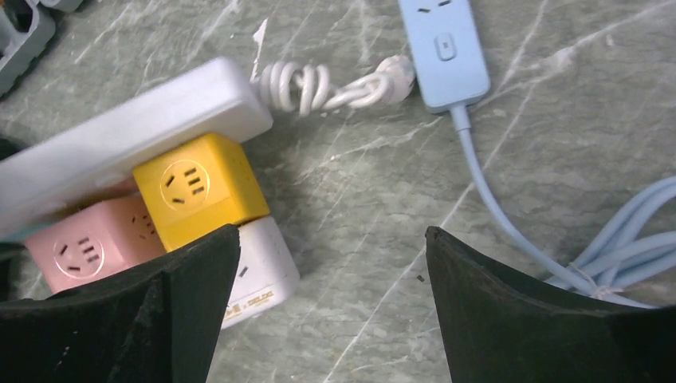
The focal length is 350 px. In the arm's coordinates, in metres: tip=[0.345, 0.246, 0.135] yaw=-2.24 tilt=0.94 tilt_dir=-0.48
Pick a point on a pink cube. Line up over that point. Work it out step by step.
Pink cube: pixel (104, 239)
Where the gripper would land: (377, 221)
Gap right in the image ≈ -0.161 m
Gap up in the image ≈ -0.009 m
Image right, in the arm's axes = (cos(yaw), sin(yaw)) = (cos(-2.24), sin(-2.24)) = (-0.620, -0.784)
Image up, in the arm's axes = (-sin(yaw), cos(yaw)) = (0.784, -0.620)
Move = gap right × image right + gap up × image up = -0.161 × (-0.620, -0.784) + (-0.009) × (0.784, -0.620) = (0.093, 0.132) m
Goal = tip + move = (0.345, 0.246) + (0.093, 0.132) = (0.438, 0.378) m
Distance to move = √(0.093² + 0.132²) = 0.161 m
Already lined up (within 0.02 m)? 0.161 ≥ 0.02, so no
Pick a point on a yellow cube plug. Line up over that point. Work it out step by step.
Yellow cube plug: pixel (198, 183)
Where the gripper would land: (377, 221)
Gap right in the image ≈ -0.099 m
Gap up in the image ≈ 0.026 m
Image right, in the arm's axes = (cos(yaw), sin(yaw)) = (cos(-2.24), sin(-2.24)) = (-0.620, -0.784)
Image up, in the arm's axes = (-sin(yaw), cos(yaw)) = (0.784, -0.620)
Move = gap right × image right + gap up × image up = -0.099 × (-0.620, -0.784) + 0.026 × (0.784, -0.620) = (0.082, 0.061) m
Goal = tip + move = (0.345, 0.246) + (0.082, 0.061) = (0.427, 0.307) m
Distance to move = √(0.082² + 0.061²) = 0.102 m
Already lined up (within 0.02 m)? 0.102 ≥ 0.02, so no
